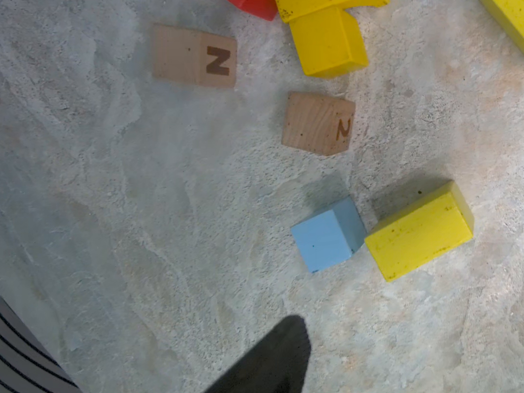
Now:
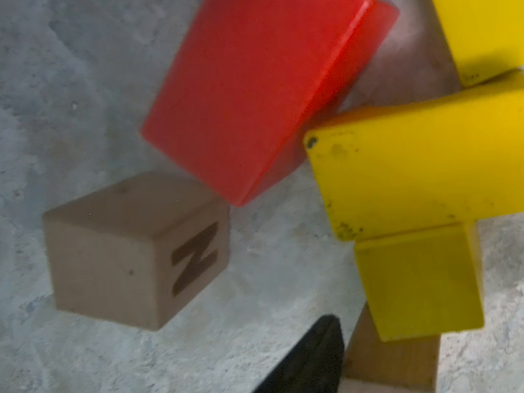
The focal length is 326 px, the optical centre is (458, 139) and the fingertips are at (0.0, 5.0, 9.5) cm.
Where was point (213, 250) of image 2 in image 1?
[227, 67]
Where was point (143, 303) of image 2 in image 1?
[193, 67]
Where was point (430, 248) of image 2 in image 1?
[322, 17]
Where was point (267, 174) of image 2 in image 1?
out of view
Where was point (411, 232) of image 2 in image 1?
[314, 11]
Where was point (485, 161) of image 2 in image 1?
out of view
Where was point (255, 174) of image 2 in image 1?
out of view
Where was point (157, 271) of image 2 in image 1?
[201, 49]
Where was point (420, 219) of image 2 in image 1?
[317, 3]
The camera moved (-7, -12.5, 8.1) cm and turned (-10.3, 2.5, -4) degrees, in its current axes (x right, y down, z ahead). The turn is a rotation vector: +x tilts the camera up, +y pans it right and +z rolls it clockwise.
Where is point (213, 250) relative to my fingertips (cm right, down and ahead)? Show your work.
Match in image 1: (227, 67)
Lens distortion: small
Without the rotation = (227, 67) rotated by (10.3, -2.5, 4) degrees = (197, -20)
Parallax in y = -20 - 250 = -270 px
Pixels from centre = -20 - 139 = -159 px
Depth = (focal length * move down - pixels from centre * move ahead) / parallax = (326 * (-12.5) - (-159) * 8.1) / (-270) = (-4075 - (-1287.9)) / (-270) = -2787.1 / (-270) = 10.3 cm
Right of the camera ≈ -7.7 cm
Down from the camera ≈ 3.3 cm
Offset = (right, down, depth) - fingertips = (-7.7, 3.3, 10.3) - (0.0, 5.0, 9.5) = (-7.7, -1.7, 0.8) cm
Would closing now pinch that exact spot? no
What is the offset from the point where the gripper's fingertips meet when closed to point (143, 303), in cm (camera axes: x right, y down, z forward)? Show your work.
Match in image 1: (193, 67)
Lens distortion: small
Without the rotation = (193, 67) rotated by (10.3, -2.5, 4) degrees = (158, -23)
Parallax in y = -23 - 303 = -326 px
Pixels from centre = -23 - 139 = -162 px
Depth = (focal length * move down - pixels from centre * move ahead) / parallax = (326 * (-12.5) - (-162) * 8.1) / (-326) = (-4075 - (-1312.2)) / (-326) = -2762.8 / (-326) = 8.5 cm
Right of the camera ≈ -8.2 cm
Down from the camera ≈ 4.0 cm
Offset = (right, down, depth) - fingertips = (-8.2, 4.0, 8.5) - (0.0, 5.0, 9.5) = (-8.2, -1.0, -1.0) cm
Would closing now pinch that exact spot? no
